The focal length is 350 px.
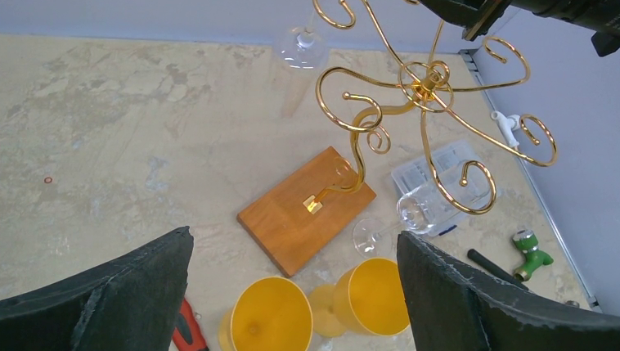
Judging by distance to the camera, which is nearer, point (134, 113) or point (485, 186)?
point (134, 113)

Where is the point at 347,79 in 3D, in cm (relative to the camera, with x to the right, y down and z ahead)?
(7.9, -20.2, 74.3)

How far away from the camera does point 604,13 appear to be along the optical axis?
0.246 m

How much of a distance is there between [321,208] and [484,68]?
0.681 meters

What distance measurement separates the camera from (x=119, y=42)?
0.609 meters

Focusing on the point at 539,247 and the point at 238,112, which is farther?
the point at 539,247

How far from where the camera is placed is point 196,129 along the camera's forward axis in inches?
22.91

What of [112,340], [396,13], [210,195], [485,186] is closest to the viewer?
[112,340]

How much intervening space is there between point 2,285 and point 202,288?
0.227 metres

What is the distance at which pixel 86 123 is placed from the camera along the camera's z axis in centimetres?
53.0

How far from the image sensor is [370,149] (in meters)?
0.677

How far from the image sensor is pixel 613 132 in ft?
2.239

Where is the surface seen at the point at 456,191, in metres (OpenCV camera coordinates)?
(0.276, 0.031, 0.654)

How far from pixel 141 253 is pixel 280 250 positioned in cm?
41.6

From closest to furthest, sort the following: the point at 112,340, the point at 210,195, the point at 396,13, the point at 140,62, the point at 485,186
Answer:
the point at 112,340 → the point at 210,195 → the point at 140,62 → the point at 485,186 → the point at 396,13

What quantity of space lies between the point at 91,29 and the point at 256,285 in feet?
1.754

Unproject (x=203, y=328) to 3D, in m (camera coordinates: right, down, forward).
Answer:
(-0.140, 0.201, 0.458)

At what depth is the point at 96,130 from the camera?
53.0cm

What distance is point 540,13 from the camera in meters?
0.263

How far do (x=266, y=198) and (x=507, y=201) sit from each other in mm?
522

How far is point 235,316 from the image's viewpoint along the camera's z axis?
34.6 cm

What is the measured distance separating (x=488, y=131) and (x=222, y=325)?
71.1cm

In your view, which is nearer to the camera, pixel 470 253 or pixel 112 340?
pixel 112 340
